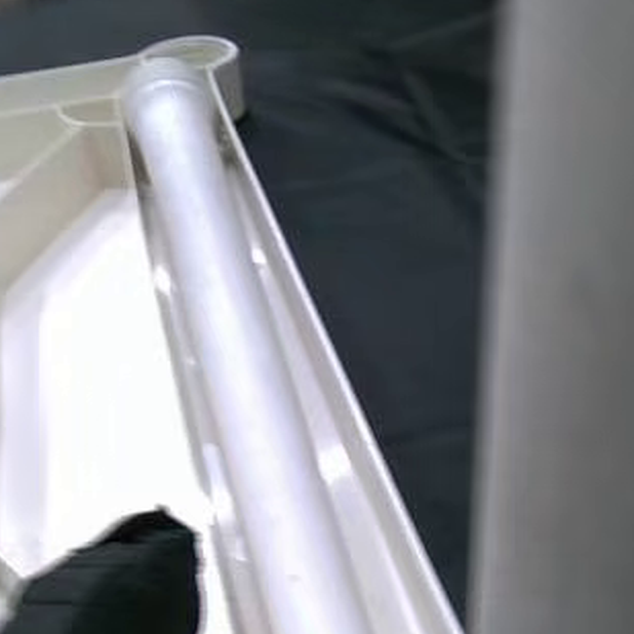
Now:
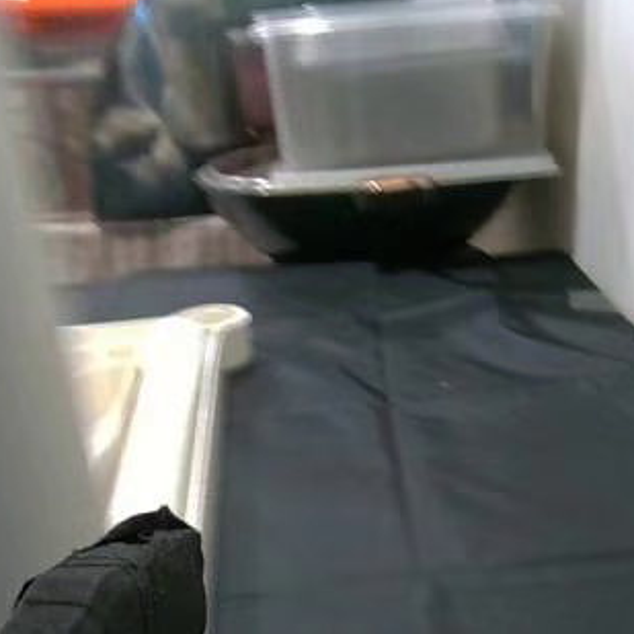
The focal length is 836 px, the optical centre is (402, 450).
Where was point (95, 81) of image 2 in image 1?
out of view
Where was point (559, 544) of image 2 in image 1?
out of view
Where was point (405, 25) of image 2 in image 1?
out of view
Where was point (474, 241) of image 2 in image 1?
out of view
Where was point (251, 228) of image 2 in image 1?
out of view
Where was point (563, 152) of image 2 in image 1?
out of view
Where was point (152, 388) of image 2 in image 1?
[173, 158]
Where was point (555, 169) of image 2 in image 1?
out of view
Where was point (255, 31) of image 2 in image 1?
out of view
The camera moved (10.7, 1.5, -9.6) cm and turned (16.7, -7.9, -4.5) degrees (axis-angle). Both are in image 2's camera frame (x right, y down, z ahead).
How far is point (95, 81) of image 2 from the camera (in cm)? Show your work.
Same point in image 1: out of view, so can't triangulate
Depth ≈ 112.0 cm
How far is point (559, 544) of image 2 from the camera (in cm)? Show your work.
Same point in image 1: out of view, so can't triangulate
Depth ≈ 39.3 cm
